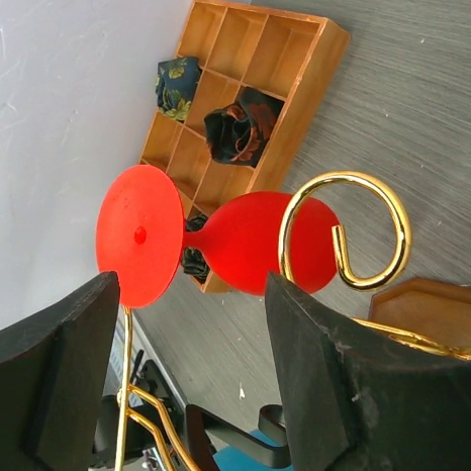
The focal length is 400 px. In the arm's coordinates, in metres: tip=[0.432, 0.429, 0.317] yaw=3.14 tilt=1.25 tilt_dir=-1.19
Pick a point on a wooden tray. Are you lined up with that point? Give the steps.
Wooden tray: at (284, 54)
Spot straight below the gripper: (443, 298)
Error right in the image ≈ -0.143 m
Error up in the image ≈ 0.308 m
Image right, in the arm's axes = (cos(yaw), sin(yaw)) = (cos(3.14), sin(3.14)) = (-1.000, 0.002)
Image up, in the arm's axes = (-sin(yaw), cos(yaw)) = (-0.002, -1.000)
Move = error right * image right + error up * image up = -0.143 * (-1.000, 0.002) + 0.308 * (-0.002, -1.000) = (0.142, -0.308) m
Target = tip + move = (0.432, 0.429) + (0.142, -0.308) = (0.574, 0.121) m
Distance to move = sqrt(0.142^2 + (-0.308)^2) = 0.339 m
Lined up (within 0.02 m)? 0.339 >= 0.02, so no
